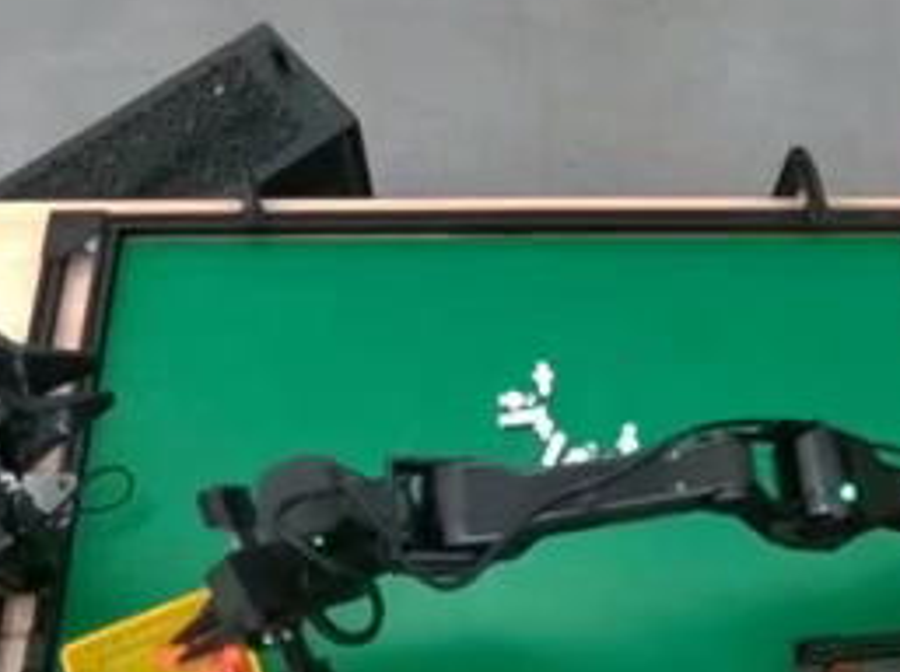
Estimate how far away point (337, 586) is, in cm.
78.3
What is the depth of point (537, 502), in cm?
75.6
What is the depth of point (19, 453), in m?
0.71
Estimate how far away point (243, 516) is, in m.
0.81
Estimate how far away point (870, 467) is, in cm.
79.9
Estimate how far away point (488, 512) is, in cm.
75.4
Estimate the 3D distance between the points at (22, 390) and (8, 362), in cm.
2.4
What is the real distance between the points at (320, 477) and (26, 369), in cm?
22.0
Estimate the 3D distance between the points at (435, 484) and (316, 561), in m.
0.10
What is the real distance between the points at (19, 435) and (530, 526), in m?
0.33
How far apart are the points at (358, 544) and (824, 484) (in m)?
0.32
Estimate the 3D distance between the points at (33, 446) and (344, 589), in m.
0.23
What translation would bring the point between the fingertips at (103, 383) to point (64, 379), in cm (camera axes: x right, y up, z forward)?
-3.2, 0.2, 1.4
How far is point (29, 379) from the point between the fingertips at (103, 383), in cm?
5.4
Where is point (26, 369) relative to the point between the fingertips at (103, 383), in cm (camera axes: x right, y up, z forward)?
-5.3, 0.9, 0.3
